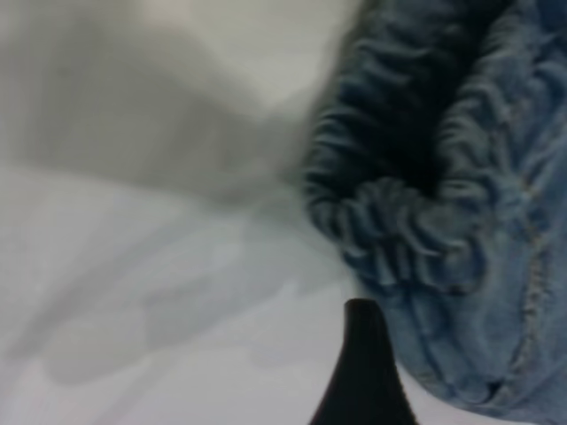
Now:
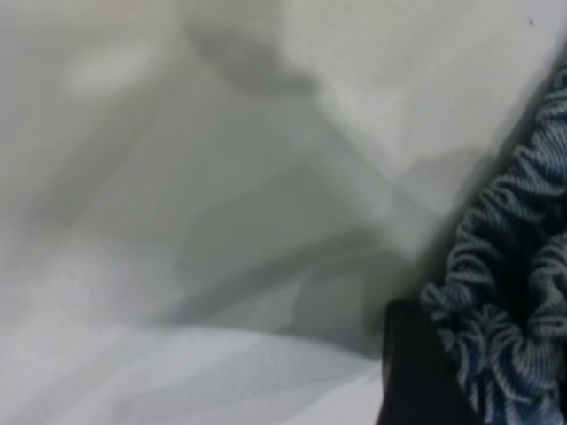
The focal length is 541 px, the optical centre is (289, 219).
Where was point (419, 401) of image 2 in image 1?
on the gripper
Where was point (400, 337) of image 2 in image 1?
on the gripper
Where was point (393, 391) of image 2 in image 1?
on the gripper
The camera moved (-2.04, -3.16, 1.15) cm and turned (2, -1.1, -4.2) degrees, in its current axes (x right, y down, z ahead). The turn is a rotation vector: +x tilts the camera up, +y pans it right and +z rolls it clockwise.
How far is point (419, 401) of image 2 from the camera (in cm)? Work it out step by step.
Same point in image 1: it moves with the camera, so can't triangulate
Estimated depth ≈ 8.5 cm
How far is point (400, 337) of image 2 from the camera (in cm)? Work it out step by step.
Same point in image 1: it moves with the camera, so can't triangulate
Estimated depth ≈ 10.7 cm
